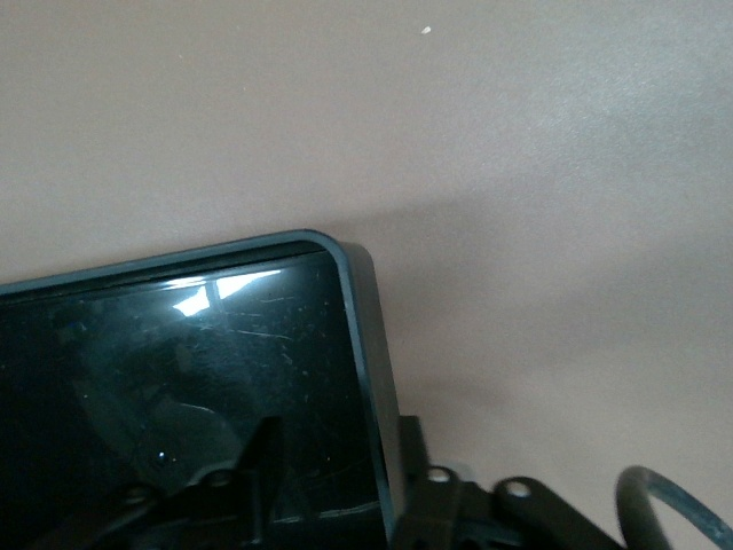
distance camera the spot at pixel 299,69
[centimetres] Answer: 23.0 centimetres
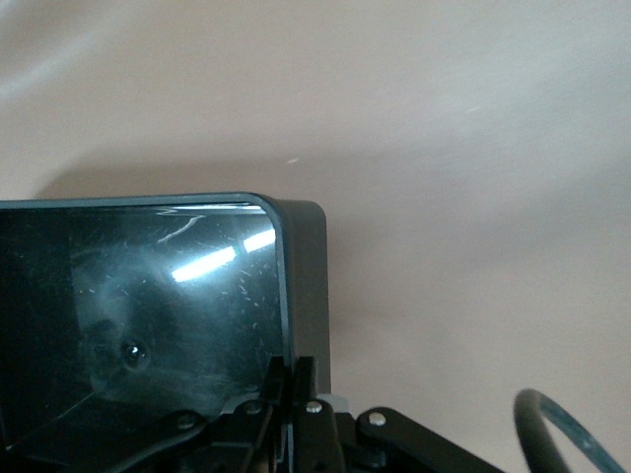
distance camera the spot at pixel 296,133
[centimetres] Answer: 30.1 centimetres
